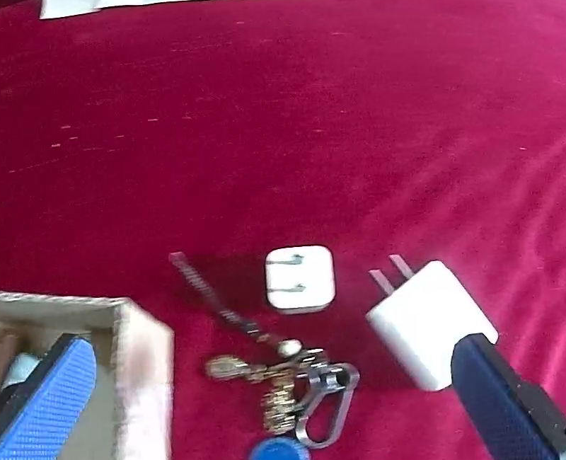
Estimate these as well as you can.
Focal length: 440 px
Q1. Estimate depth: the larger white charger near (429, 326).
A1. 18.8 centimetres.

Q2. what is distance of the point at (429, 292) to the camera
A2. 19.2 centimetres.

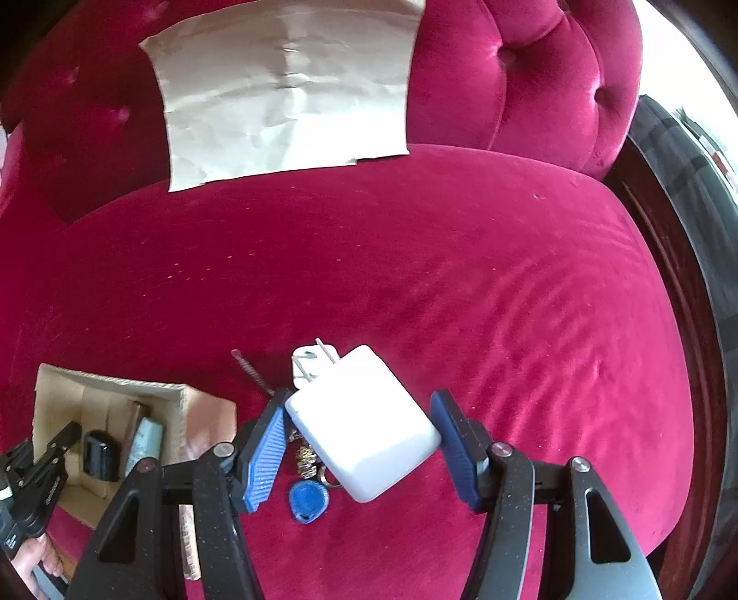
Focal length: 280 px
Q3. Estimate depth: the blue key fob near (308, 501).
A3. 16.1 centimetres.

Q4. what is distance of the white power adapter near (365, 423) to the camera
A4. 9.8 centimetres.

